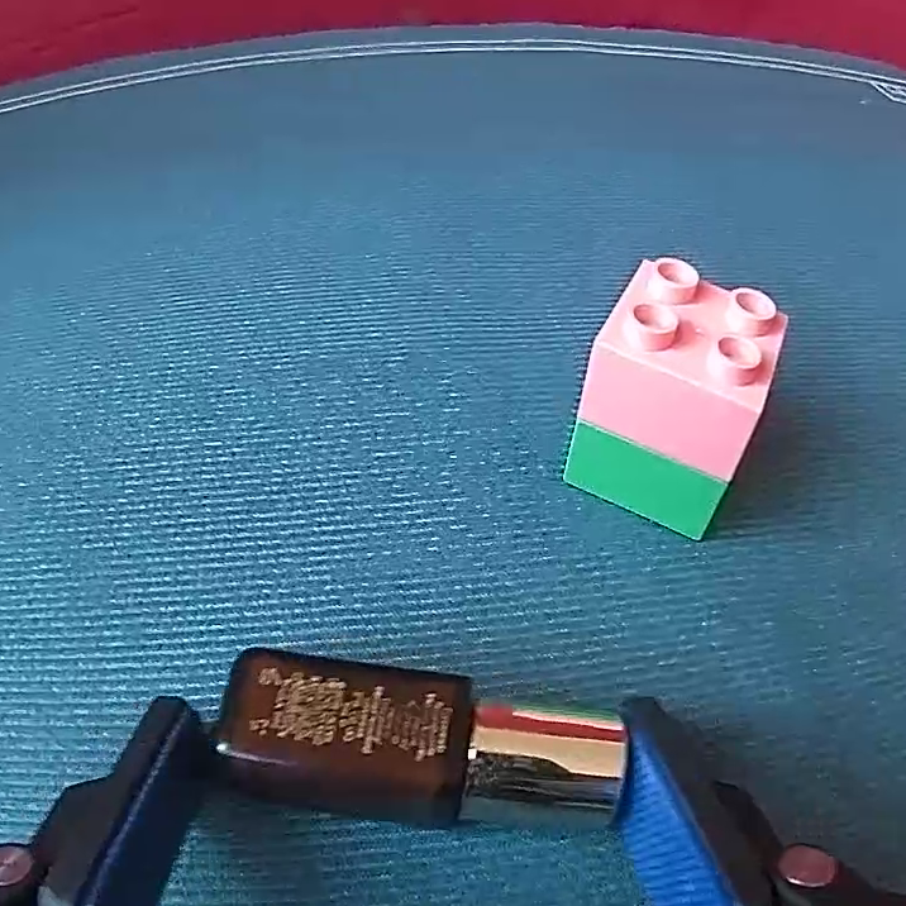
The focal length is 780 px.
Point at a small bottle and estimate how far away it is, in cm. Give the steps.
Position in the image: (380, 742)
Edge pixels: (410, 822), (431, 672)
Apparent size = √((431 − 410)² + (822 − 672)²) = 151 px
Physical size ≈ 2.2 cm
Distance from the camera = focal length × physical size / apparent size = 780 × 2.2 / 151 = 11.4 cm
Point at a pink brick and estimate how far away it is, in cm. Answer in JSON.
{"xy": [681, 365], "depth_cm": 12.6}
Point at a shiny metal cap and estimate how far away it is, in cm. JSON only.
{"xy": [548, 771], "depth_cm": 10.3}
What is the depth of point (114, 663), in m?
0.13
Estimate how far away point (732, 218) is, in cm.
23.5
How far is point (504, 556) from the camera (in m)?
0.15
